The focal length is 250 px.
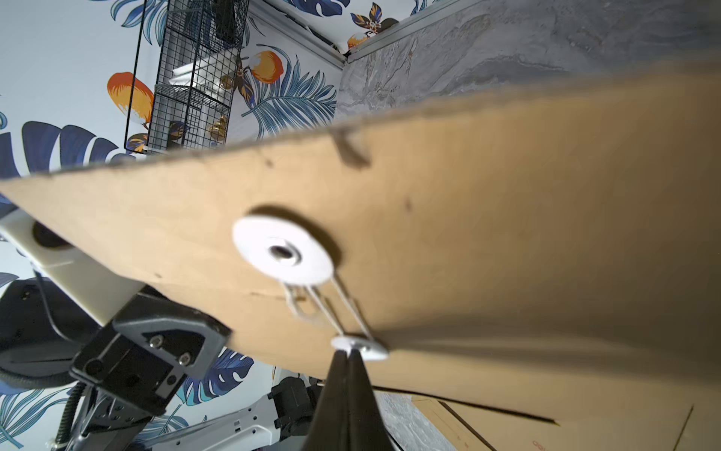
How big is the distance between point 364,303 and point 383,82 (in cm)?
59.8

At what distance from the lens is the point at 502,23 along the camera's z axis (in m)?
0.384

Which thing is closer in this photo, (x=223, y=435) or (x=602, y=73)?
(x=602, y=73)

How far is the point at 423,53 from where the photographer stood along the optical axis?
49.7 centimetres

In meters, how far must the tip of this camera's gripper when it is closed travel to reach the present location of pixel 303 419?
0.486

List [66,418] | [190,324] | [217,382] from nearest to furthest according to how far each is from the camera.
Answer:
[190,324]
[66,418]
[217,382]

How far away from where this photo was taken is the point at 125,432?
0.267 meters

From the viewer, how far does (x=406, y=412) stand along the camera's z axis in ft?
1.394

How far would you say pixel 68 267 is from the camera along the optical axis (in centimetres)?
14.3

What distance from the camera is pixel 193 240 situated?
0.063 m

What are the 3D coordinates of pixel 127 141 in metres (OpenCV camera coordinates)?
(-0.444, -0.149, 0.505)

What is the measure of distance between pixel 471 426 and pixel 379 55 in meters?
0.688

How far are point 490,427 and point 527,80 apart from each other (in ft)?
1.424

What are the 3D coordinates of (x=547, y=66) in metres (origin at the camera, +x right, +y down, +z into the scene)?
(0.262, -0.189, 0.331)

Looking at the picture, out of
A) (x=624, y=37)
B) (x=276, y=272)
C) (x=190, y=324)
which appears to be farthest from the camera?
(x=624, y=37)

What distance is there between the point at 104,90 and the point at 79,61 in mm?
50

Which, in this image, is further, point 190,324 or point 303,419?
point 303,419

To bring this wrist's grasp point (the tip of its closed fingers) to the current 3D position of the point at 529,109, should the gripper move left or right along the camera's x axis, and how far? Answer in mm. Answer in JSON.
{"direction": "right", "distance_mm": 23}

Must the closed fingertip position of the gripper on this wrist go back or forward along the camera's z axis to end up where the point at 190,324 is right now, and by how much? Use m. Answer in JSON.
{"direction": "forward", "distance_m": 0.044}

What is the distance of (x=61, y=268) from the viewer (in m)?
0.140

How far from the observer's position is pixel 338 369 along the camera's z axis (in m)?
0.081

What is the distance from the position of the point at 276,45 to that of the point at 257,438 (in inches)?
31.39

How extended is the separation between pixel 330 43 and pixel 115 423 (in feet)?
2.740

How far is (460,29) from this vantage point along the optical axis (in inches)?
17.29

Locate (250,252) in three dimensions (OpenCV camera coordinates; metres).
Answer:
(-0.024, 0.007, 0.061)

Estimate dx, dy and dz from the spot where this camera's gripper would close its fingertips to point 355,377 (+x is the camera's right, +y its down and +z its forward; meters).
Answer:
(0.001, -0.006, -0.019)

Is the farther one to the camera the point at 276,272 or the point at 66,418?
the point at 66,418
